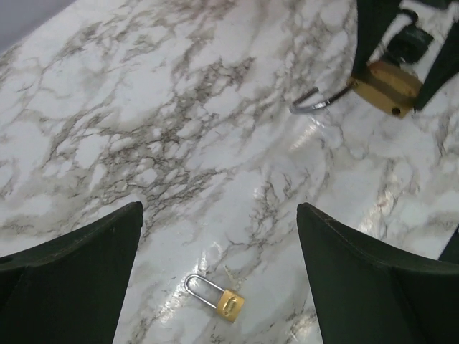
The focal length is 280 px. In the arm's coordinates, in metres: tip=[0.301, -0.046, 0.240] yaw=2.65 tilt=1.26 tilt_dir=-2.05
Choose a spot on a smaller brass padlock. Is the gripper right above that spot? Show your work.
Smaller brass padlock: at (228, 307)
Spot straight below the gripper: (234, 257)
Offset right in the image ≈ -0.007 m
Offset up in the image ≈ -0.058 m
Image right, in the arm's axes = (cos(yaw), sin(yaw)) = (cos(2.65), sin(2.65)) = (-0.882, 0.472)
Image up, in the arm's axes = (-sin(yaw), cos(yaw)) = (-0.472, -0.882)
Move = offset right × image right + offset up × image up = -0.007 × (-0.882, 0.472) + (-0.058) × (-0.472, -0.882) = (0.034, 0.048) m
Target = tip + move = (0.301, -0.046) + (0.034, 0.048) = (0.335, 0.002) m
Length of the move = √(0.034² + 0.048²) = 0.059 m
Lined up (within 0.02 m)? 0.059 ≥ 0.02, so no
